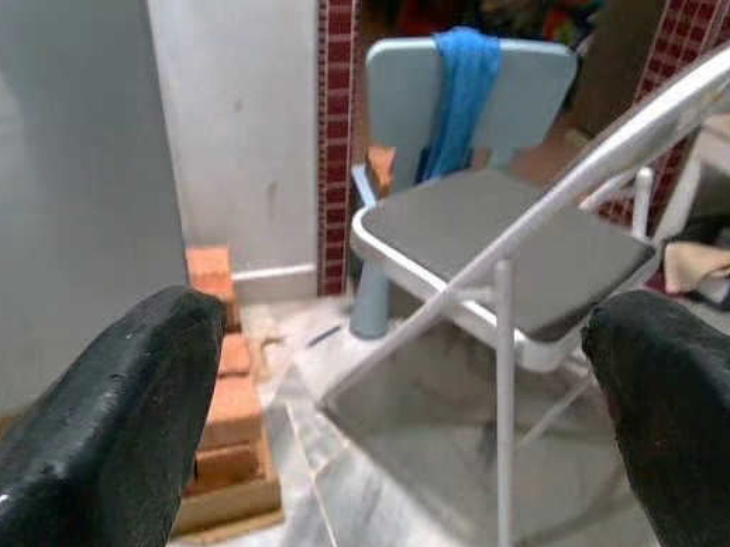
Seen from the camera, the pale blue small chair at (x=531, y=93) lies at a depth of 0.98 meters.
Looking at the point at (x=161, y=196) and the point at (x=400, y=419), the camera sits closer to the point at (x=161, y=196).
In this image, the point at (x=299, y=13) is behind the grey folding chair at (x=503, y=246) by roughly 0.38 meters.
